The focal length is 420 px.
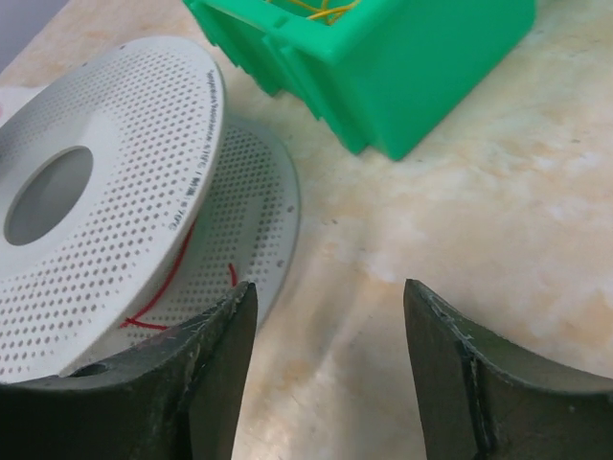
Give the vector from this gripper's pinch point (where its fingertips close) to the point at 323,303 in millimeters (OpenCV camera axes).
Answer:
(-1, 11, 33)

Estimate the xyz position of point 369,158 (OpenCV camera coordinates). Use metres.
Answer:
(0.032, -0.036, 0.209)

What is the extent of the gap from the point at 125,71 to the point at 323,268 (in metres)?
0.147

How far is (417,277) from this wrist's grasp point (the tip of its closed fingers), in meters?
0.041

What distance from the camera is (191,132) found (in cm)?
16.9

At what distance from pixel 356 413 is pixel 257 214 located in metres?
0.114

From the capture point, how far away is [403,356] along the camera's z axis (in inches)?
6.10

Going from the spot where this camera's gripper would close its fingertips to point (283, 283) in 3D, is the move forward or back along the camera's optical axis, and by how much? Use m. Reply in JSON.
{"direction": "forward", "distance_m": 0.048}

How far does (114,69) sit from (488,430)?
0.800ft

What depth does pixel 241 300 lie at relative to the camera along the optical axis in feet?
0.404

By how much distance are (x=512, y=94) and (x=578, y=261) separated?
8.8 cm

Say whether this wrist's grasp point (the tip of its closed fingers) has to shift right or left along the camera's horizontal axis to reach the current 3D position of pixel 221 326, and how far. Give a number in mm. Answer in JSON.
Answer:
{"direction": "left", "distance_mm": 30}

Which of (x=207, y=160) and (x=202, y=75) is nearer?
(x=207, y=160)

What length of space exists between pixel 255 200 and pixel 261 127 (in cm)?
5.4

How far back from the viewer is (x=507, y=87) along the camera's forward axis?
0.191 metres

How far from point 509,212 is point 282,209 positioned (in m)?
0.110

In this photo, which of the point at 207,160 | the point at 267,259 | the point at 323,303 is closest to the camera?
the point at 207,160

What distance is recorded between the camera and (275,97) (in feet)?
0.878

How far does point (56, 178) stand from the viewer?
213 millimetres

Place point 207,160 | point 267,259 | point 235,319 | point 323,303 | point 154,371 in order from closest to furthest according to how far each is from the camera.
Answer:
point 154,371, point 235,319, point 207,160, point 323,303, point 267,259

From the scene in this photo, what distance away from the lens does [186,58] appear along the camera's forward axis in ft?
0.658

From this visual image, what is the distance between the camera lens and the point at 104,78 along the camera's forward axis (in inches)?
9.12

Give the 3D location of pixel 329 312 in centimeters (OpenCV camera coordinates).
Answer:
(1.0, 3.6, 17.8)

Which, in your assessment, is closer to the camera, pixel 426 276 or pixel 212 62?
pixel 426 276

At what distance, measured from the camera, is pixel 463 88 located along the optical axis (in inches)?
7.57

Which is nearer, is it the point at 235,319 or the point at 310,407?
the point at 235,319

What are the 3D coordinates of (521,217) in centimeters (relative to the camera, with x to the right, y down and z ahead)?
(8.6, -0.5, 15.8)
